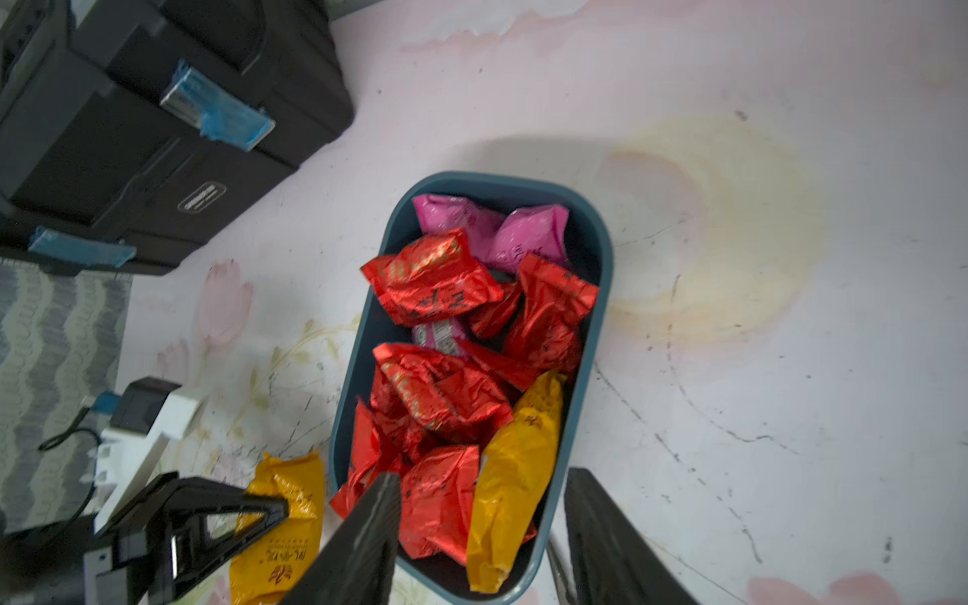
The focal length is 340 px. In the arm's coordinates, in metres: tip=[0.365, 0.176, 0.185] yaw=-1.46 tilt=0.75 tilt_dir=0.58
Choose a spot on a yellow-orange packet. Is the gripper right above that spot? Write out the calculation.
Yellow-orange packet: at (519, 455)
Spot straight below the gripper: (553, 430)
Gap right in the image ≈ -0.015 m
Gap up in the image ≈ -0.010 m
Image right, in the arm's axes = (cos(yaw), sin(yaw)) = (cos(-1.46), sin(-1.46)) = (0.111, -0.994)
Image up, in the arm's axes = (-sin(yaw), cos(yaw)) = (0.994, 0.111)
Move = gap right × image right + gap up × image up = -0.015 × (0.111, -0.994) + (-0.010) × (0.994, 0.111) = (-0.012, 0.014) m
Goal = tip + move = (0.365, 0.176) + (-0.012, 0.014) = (0.353, 0.190) m
Length of the move = √((-0.012)² + 0.014²) = 0.018 m
Lined up (within 0.02 m)? 0.018 < 0.02, so yes
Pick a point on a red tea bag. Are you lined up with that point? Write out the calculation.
Red tea bag: at (431, 282)
Spot straight below the gripper: (553, 430)
Gap right in the image ≈ -0.080 m
Gap up in the image ≈ 0.085 m
Image right, in the arm's axes = (cos(yaw), sin(yaw)) = (cos(-1.46), sin(-1.46)) = (0.111, -0.994)
Image up, in the arm's axes = (-sin(yaw), cos(yaw)) = (0.994, 0.111)
Move = gap right × image right + gap up × image up = -0.080 × (0.111, -0.994) + 0.085 × (0.994, 0.111) = (0.076, 0.089) m
Goal = tip + move = (0.365, 0.176) + (0.076, 0.089) = (0.441, 0.265) m
Length of the move = √(0.076² + 0.089²) = 0.117 m
Lined up (within 0.02 m)? 0.117 ≥ 0.02, so no
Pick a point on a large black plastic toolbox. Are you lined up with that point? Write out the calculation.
Large black plastic toolbox: at (106, 169)
Spot straight below the gripper: (553, 430)
Gap right in the image ≈ -0.388 m
Gap up in the image ≈ 0.196 m
Image right, in the arm's axes = (cos(yaw), sin(yaw)) = (cos(-1.46), sin(-1.46)) = (0.111, -0.994)
Image up, in the arm's axes = (-sin(yaw), cos(yaw)) = (0.994, 0.111)
Move = gap right × image right + gap up × image up = -0.388 × (0.111, -0.994) + 0.196 × (0.994, 0.111) = (0.152, 0.407) m
Goal = tip + move = (0.365, 0.176) + (0.152, 0.407) = (0.517, 0.583) m
Length of the move = √(0.152² + 0.407²) = 0.434 m
Lined up (within 0.02 m)? 0.434 ≥ 0.02, so no
